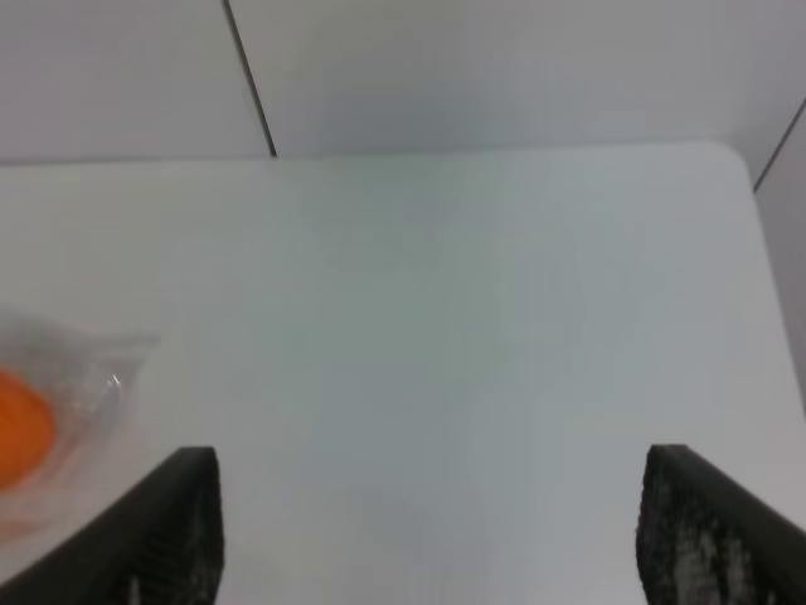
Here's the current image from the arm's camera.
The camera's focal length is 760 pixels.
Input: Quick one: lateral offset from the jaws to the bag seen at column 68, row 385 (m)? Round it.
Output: 0.22 to the left
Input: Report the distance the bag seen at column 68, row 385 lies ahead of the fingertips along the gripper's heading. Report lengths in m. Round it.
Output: 0.35
